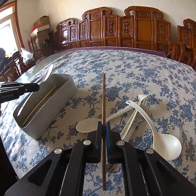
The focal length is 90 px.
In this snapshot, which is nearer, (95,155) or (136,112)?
(95,155)

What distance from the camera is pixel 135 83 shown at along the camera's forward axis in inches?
10.88

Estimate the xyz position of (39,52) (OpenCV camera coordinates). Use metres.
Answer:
(-1.184, -0.924, 1.422)

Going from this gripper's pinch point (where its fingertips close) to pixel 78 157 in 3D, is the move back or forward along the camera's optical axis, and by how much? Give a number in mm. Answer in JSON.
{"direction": "back", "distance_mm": 68}

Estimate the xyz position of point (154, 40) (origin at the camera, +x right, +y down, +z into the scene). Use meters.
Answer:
(0.684, -0.730, 0.824)

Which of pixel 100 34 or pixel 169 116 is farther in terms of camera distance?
pixel 100 34

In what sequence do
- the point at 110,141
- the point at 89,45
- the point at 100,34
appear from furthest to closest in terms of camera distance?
the point at 89,45, the point at 100,34, the point at 110,141

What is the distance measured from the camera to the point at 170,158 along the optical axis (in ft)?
0.341

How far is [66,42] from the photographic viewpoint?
1.498 m

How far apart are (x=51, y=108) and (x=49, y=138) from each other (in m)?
0.072

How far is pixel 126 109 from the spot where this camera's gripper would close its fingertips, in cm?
9.2

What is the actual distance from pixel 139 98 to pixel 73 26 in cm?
175.8

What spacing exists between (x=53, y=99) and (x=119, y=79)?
21.5 cm

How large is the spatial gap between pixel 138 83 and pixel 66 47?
1.747m

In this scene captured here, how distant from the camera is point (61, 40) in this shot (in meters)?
1.530

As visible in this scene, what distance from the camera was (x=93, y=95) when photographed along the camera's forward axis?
264mm

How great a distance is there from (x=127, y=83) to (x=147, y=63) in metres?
0.209

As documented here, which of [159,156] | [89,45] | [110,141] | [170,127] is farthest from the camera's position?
[89,45]

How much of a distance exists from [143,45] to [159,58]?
2.256 feet

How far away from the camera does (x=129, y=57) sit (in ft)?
1.504

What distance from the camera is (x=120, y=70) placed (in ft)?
1.158

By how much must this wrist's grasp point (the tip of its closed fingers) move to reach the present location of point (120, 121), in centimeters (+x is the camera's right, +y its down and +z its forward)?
(4.0, 0.8, 6.3)

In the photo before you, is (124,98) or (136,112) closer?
(136,112)

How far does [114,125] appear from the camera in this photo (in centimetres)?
18.5

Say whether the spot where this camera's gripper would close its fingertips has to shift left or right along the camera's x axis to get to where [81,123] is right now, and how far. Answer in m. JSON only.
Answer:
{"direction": "left", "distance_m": 0.044}

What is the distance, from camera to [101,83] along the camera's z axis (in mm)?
306

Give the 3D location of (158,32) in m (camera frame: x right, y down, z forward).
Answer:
(0.720, -0.818, 0.747)
